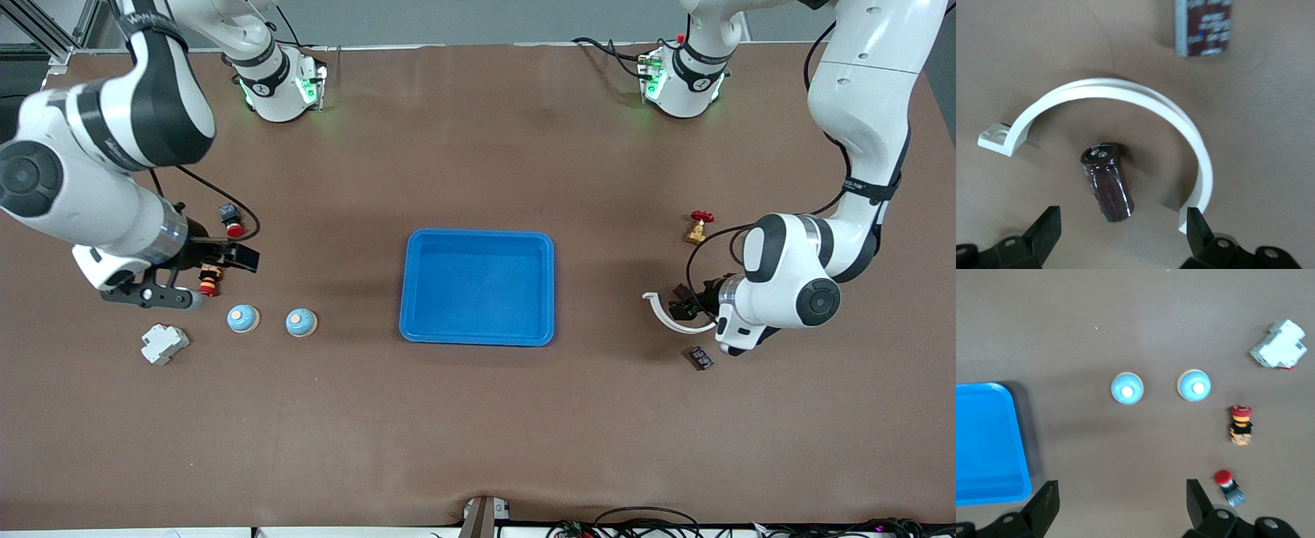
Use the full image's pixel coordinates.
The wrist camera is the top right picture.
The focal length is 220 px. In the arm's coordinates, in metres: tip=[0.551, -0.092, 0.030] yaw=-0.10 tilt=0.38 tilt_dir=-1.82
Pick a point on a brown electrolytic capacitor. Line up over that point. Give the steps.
Brown electrolytic capacitor: pixel (1106, 183)
Spot straight below the gripper: (1125, 205)
Error right in the image: about -0.012 m
Error up in the image: about 0.025 m
Image right, in the arm's axes = (cos(yaw), sin(yaw)) = (cos(-0.10), sin(-0.10)) = (0.995, -0.100)
Image up, in the arm's axes = (-sin(yaw), cos(yaw)) = (0.100, 0.995)
Move = error right * image right + error up * image up = -0.012 * (0.995, -0.100) + 0.025 * (0.100, 0.995) = (-0.009, 0.026) m
New position = tip + move = (0.551, -0.092) + (-0.009, 0.026) = (0.542, -0.066) m
Length of the move = sqrt((-0.009)^2 + 0.026^2) = 0.028 m
Lined up before moving (within 0.02 m)? 0.028 >= 0.02, so no
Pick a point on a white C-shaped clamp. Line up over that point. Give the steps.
White C-shaped clamp: pixel (1124, 92)
Spot straight below the gripper: (1125, 205)
Error right in the image: about 0.004 m
Error up in the image: about 0.094 m
Image right, in the arm's axes = (cos(yaw), sin(yaw)) = (cos(-0.10), sin(-0.10)) = (0.995, -0.100)
Image up, in the arm's axes = (-sin(yaw), cos(yaw)) = (0.100, 0.995)
Move = error right * image right + error up * image up = 0.004 * (0.995, -0.100) + 0.094 * (0.100, 0.995) = (0.013, 0.093) m
New position = tip + move = (0.551, -0.092) + (0.013, 0.093) = (0.564, 0.001) m
Length of the move = sqrt(0.013^2 + 0.093^2) = 0.094 m
Lined up before moving (within 0.02 m)? 0.094 >= 0.02, so no
